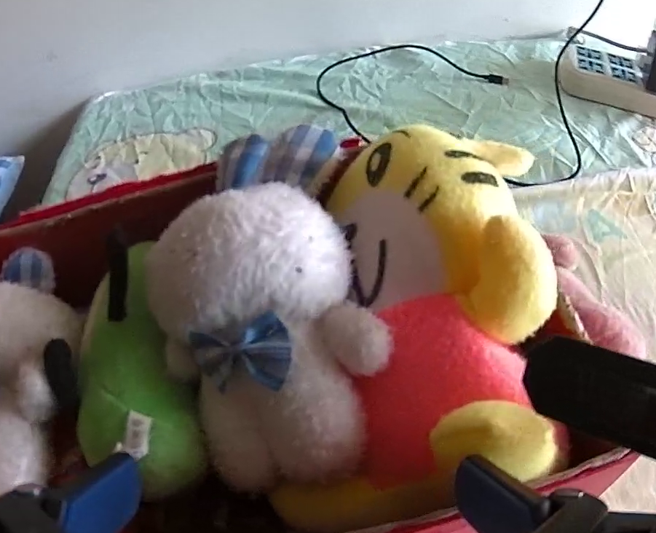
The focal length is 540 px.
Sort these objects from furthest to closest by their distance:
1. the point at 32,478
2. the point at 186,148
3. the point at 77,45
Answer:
the point at 77,45
the point at 186,148
the point at 32,478

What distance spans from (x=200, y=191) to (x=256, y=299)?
4.13 inches

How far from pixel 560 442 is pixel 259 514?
15.8 centimetres

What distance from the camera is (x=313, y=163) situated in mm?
244

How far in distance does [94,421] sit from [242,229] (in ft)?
0.311

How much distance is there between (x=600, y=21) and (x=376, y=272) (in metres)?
0.676

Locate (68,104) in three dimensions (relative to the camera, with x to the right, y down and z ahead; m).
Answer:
(-0.331, -0.218, 0.625)

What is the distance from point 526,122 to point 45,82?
0.569 meters

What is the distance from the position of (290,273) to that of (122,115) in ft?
1.608

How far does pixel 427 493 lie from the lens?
7.01 inches

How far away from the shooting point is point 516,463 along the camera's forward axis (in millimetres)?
144

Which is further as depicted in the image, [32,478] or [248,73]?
[248,73]

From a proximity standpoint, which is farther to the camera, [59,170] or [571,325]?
[59,170]

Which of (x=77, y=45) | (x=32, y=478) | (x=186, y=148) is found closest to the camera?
(x=32, y=478)

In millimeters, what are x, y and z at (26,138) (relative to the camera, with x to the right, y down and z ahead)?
(-403, -184, 641)

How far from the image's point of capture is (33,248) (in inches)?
10.27

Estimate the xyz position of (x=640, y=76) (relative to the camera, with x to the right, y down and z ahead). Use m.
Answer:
(0.364, -0.232, 0.532)

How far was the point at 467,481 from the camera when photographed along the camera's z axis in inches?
4.78

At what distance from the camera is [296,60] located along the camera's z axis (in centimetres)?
63.4

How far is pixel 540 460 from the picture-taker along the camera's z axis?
14.8cm

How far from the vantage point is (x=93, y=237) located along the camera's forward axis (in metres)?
0.268

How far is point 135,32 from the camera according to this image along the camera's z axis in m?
0.582

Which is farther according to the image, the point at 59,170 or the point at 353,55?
the point at 353,55
